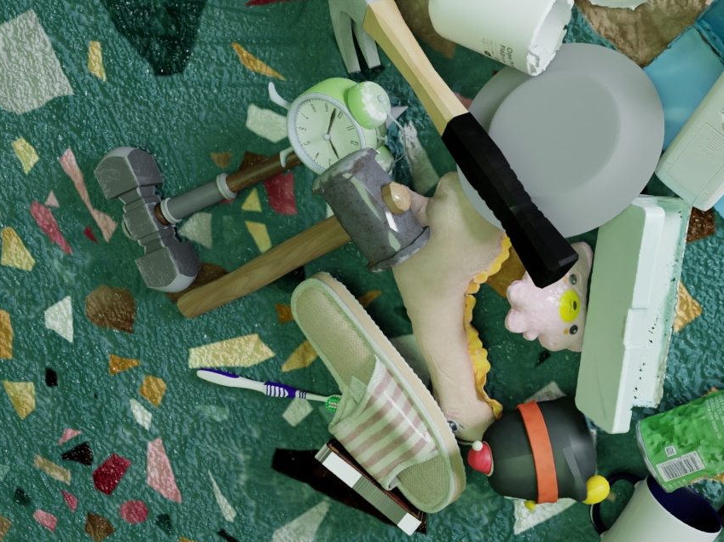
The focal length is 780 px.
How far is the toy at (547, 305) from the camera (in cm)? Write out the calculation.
Edge pixels: (575, 242), (575, 352)
Actual size ≈ 9.9 cm
Apparent size = 352 − 242 = 110 px
Depth = focal length × actual size / apparent size = 780 × 9.9 / 110 = 70.2 cm
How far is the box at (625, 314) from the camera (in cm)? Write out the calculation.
Edge pixels: (648, 195), (612, 434)
Actual size ≈ 21.1 cm
Apparent size = √((648 − 612)² + (434 − 195)²) = 242 px
Depth = focal length × actual size / apparent size = 780 × 21.1 / 242 = 68.0 cm
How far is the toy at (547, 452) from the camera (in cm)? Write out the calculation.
Edge pixels: (467, 453), (596, 453)
Actual size ≈ 11.9 cm
Apparent size = 596 − 467 = 129 px
Depth = focal length × actual size / apparent size = 780 × 11.9 / 129 = 72.0 cm
